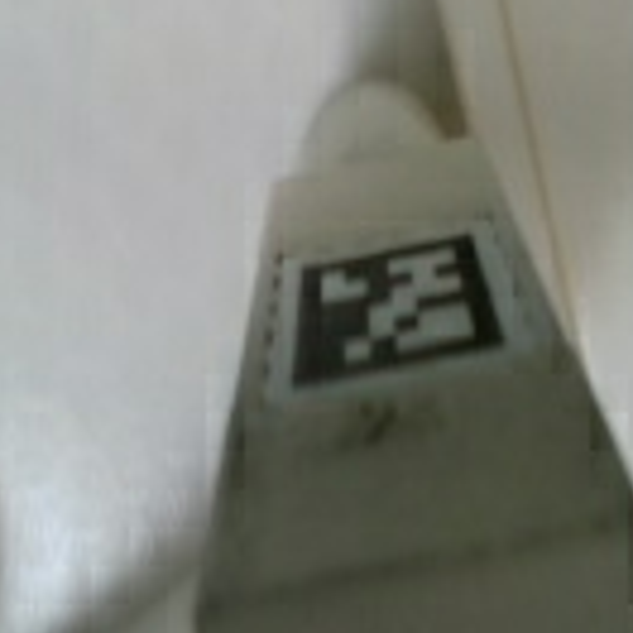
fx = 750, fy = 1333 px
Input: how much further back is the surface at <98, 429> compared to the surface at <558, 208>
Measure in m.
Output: approximately 0.038 meters
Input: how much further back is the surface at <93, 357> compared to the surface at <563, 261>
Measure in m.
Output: approximately 0.033 meters
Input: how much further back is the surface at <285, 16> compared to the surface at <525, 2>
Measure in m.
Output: approximately 0.027 meters
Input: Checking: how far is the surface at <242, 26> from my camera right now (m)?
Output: approximately 0.133 meters
